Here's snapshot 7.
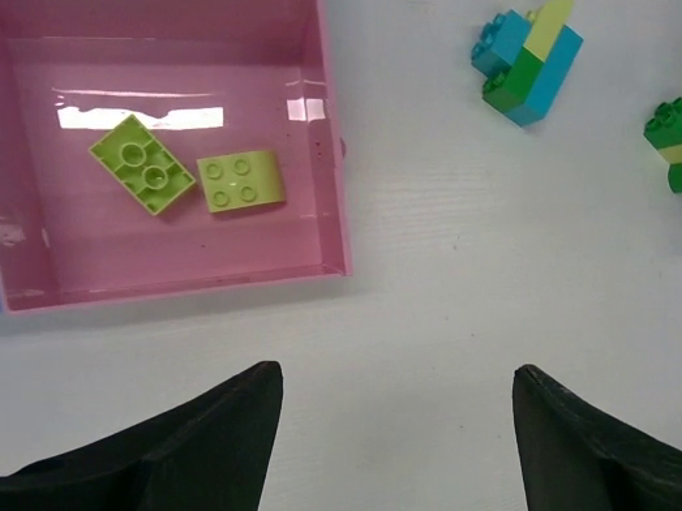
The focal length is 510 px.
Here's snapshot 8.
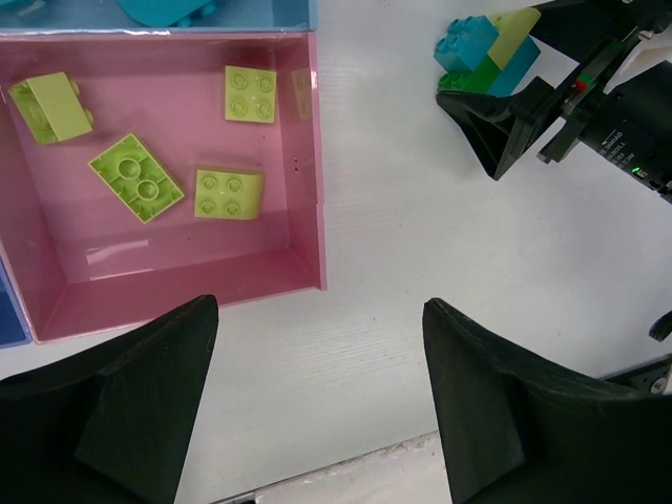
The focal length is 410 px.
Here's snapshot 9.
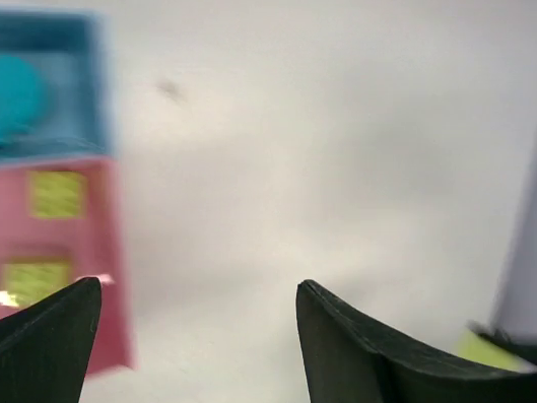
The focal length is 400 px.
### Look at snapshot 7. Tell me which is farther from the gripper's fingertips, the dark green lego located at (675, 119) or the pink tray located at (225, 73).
the dark green lego

